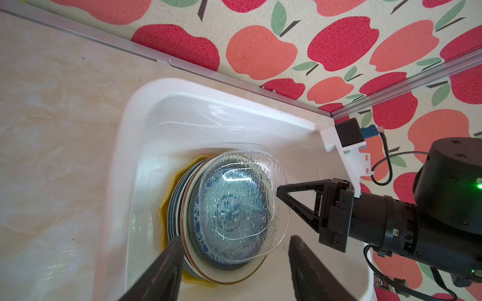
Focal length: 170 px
Is the plates at (x=176, y=207) rightward of where the gripper currently is?
(a) No
(b) Yes
(a)

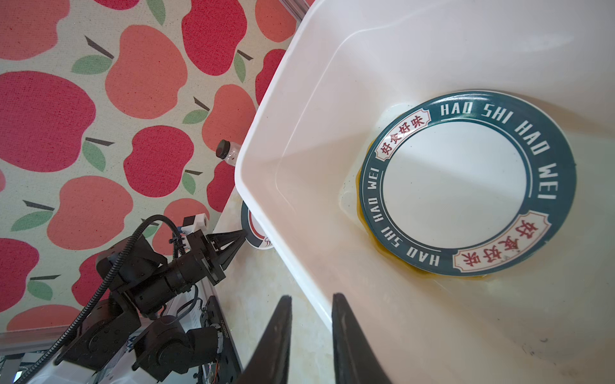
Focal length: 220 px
Is the lettered plate at (x=466, y=186) rightward of where the gripper currently is?
(a) Yes
(b) No
(a)

